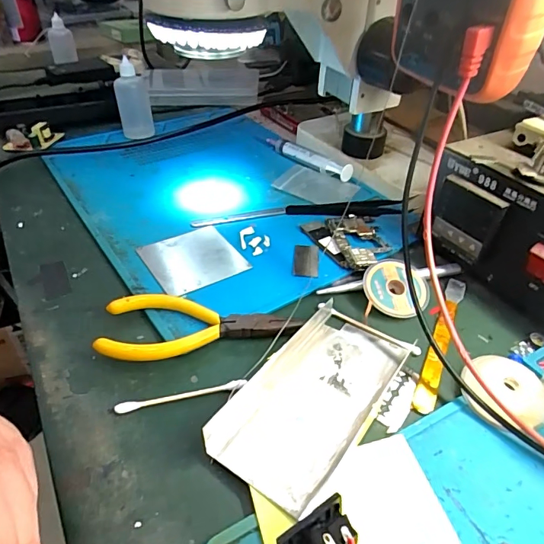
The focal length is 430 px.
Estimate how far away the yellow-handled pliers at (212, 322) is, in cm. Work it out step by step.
Opposite edges: (93, 347), (302, 323)
True span parallel to the image plane ≈ 13.3 cm
Span in the image = √((302 − 93)² + (347 − 323)²) = 210 px
Depth = focal length × true span / span in the image = 430 × 13.3 / 210 = 27.2 cm
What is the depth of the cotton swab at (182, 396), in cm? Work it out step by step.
Opposite edges: (113, 410), (245, 384)
True span parallel to the image plane ≈ 7.5 cm
Span in the image = √((245 − 113)² + (410 − 384)²) = 135 px
Depth = focal length × true span / span in the image = 430 × 7.5 / 135 = 23.9 cm
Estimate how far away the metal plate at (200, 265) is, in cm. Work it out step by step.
Opposite edges: (136, 250), (250, 268)
True span parallel to the image plane ≈ 8.9 cm
Span in the image = √((250 − 136)² + (268 − 250)²) = 115 px
Depth = focal length × true span / span in the image = 430 × 8.9 / 115 = 33.3 cm
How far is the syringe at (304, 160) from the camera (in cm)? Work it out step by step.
Opposite edges: (265, 142), (352, 175)
True span parallel to the image plane ≈ 9.9 cm
Span in the image = √((352 − 265)² + (175 − 142)²) = 93 px
Depth = focal length × true span / span in the image = 430 × 9.9 / 93 = 45.8 cm
